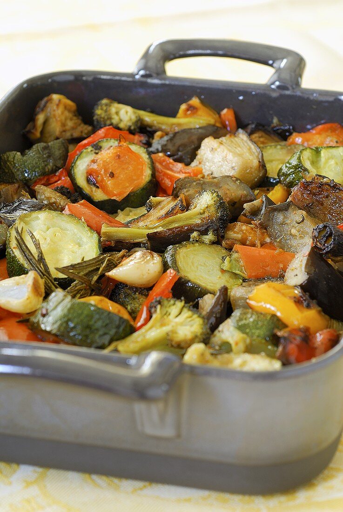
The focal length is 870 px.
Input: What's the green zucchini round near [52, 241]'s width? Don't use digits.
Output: five centimetres
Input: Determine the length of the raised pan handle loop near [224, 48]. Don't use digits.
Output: eleven centimetres
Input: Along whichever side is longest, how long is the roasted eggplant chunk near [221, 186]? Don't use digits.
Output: five centimetres
